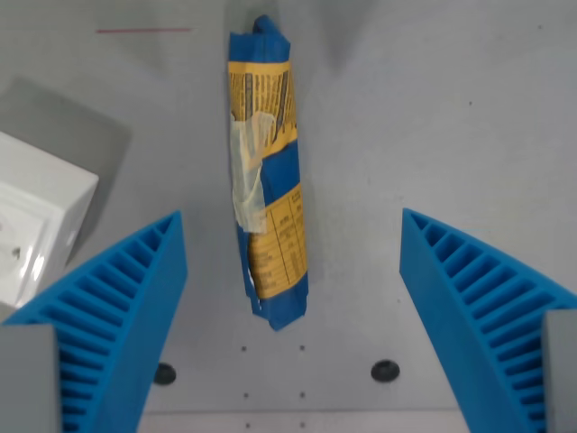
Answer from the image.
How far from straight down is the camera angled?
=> 23°
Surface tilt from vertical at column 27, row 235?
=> 88°
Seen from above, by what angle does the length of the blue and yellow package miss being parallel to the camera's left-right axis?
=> 85°
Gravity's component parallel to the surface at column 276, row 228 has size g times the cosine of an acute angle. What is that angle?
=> 47°
